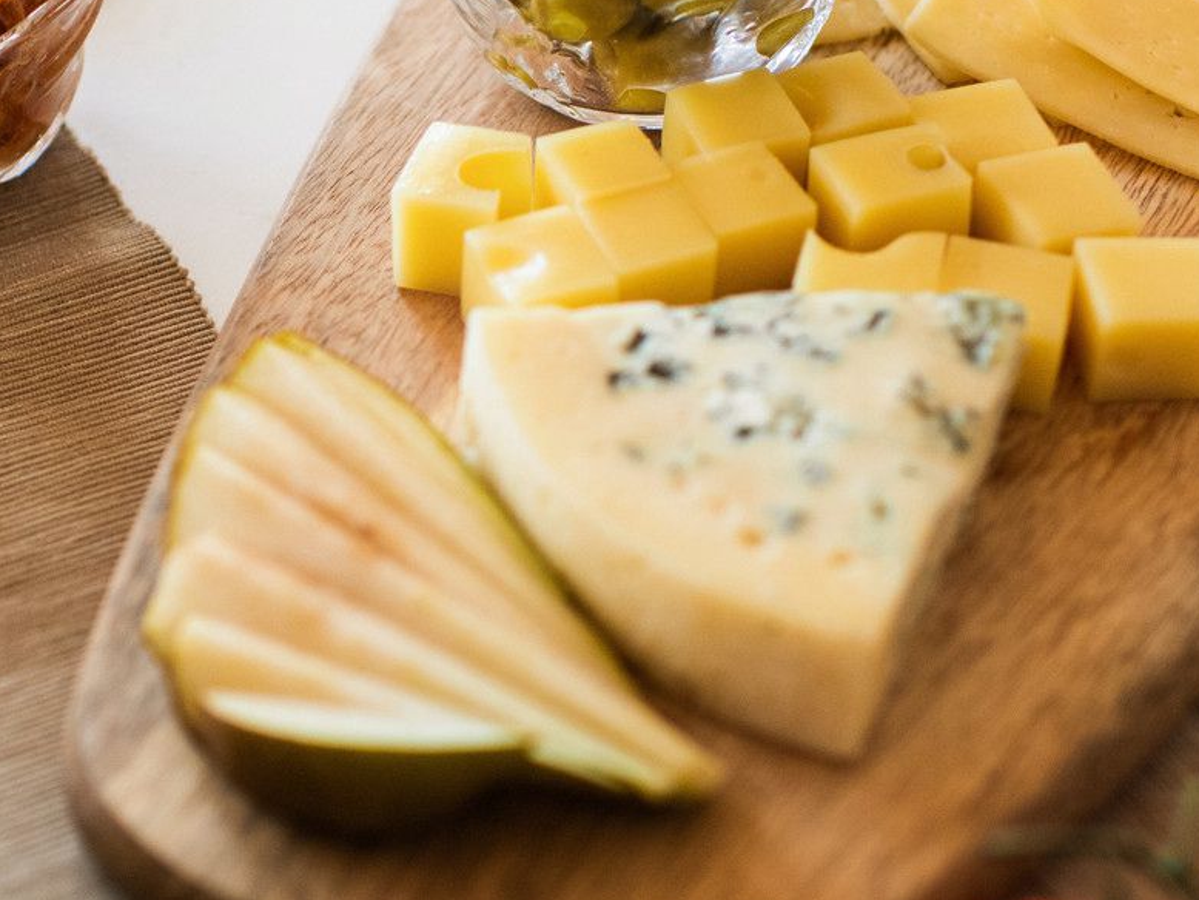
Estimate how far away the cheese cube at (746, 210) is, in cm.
72.8
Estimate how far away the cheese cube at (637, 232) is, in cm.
72.1
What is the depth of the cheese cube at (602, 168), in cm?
73.3
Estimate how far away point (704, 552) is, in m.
0.673
